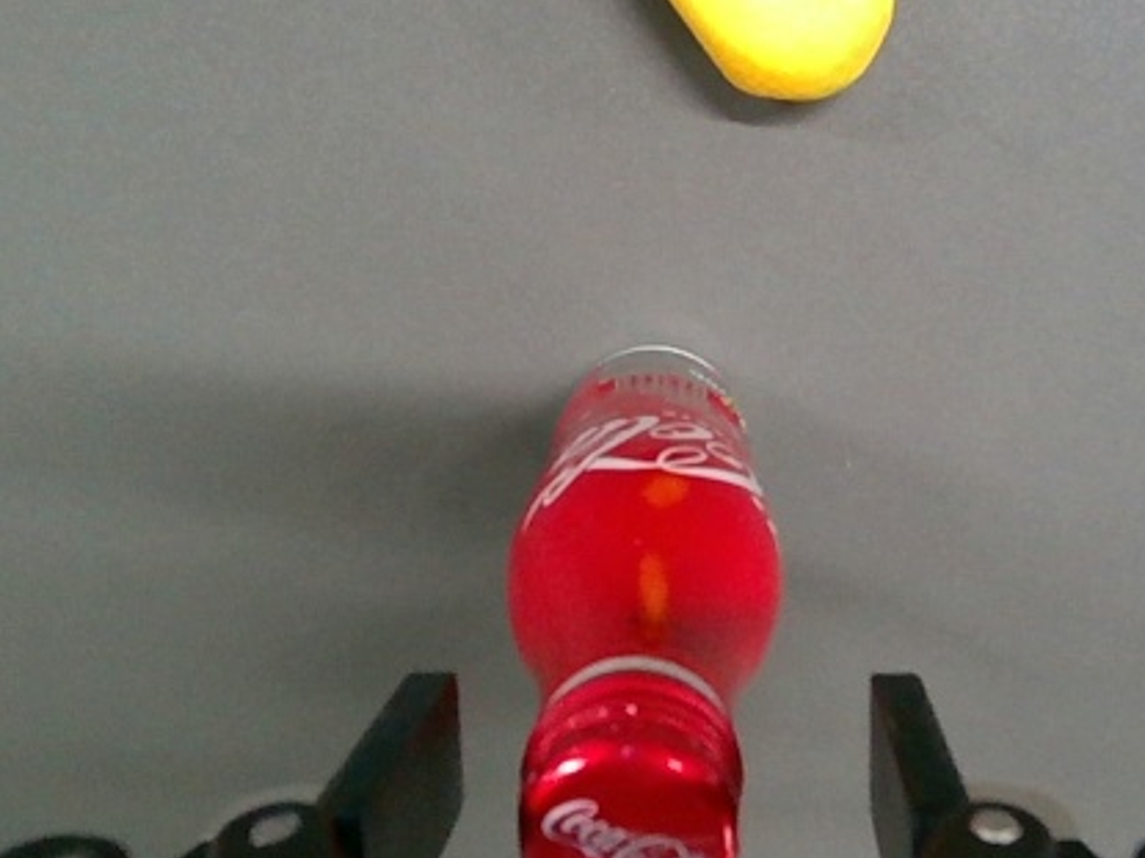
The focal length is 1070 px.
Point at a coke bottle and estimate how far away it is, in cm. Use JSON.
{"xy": [644, 586], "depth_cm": 16.8}
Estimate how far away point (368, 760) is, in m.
0.121
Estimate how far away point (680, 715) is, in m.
0.132
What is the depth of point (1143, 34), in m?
0.295
